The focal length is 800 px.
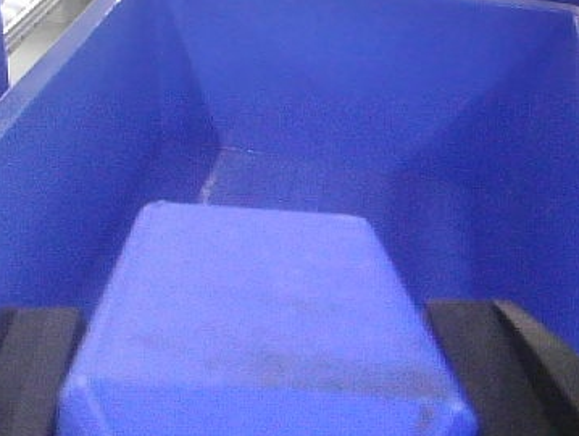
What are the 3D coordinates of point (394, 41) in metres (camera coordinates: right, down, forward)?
(0.082, -0.139, 0.620)

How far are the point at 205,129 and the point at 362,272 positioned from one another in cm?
60.3

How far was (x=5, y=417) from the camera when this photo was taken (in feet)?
0.277

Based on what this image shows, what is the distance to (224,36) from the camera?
0.641 metres

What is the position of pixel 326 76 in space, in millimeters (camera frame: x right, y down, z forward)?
(31, -116, 647)

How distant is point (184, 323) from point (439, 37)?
22.04 inches

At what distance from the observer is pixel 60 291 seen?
1.716 feet

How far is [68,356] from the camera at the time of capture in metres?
0.094

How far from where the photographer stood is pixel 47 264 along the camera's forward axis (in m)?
0.497

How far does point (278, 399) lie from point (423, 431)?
14mm

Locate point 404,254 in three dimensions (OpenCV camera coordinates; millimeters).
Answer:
(86, 27, 610)

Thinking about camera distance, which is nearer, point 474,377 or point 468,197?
point 474,377

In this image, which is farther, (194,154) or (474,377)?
(194,154)

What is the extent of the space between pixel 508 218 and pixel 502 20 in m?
0.161

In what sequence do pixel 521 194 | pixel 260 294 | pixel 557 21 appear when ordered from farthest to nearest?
pixel 521 194
pixel 557 21
pixel 260 294

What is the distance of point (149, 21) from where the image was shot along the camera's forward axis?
0.622m

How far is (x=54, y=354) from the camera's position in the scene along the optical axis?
9.4 centimetres

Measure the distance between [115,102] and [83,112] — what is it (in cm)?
6.1

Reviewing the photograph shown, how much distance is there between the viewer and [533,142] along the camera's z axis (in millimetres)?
627

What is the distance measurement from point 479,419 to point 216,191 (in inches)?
22.70

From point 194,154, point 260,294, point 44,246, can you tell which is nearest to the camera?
point 260,294

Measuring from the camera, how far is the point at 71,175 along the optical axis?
20.24 inches

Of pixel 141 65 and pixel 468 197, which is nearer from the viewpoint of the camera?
pixel 141 65
